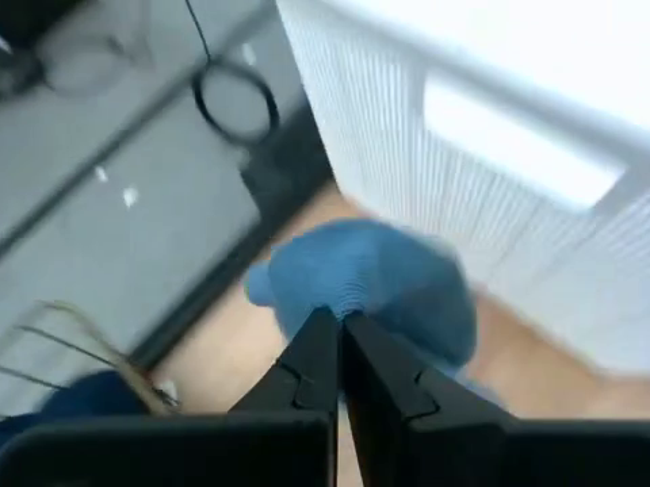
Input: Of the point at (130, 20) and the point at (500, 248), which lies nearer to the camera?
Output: I'd say the point at (500, 248).
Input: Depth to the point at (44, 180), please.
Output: Its depth is about 160.1 cm.
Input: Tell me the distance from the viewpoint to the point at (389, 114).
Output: I'd say 22.3 cm.
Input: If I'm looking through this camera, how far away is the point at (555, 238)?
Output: About 21.4 cm.
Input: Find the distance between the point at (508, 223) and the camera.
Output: 23.3 cm.
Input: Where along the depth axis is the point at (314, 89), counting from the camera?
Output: Close to 26.1 cm.
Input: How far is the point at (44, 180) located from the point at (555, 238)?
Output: Estimated: 183.9 cm.
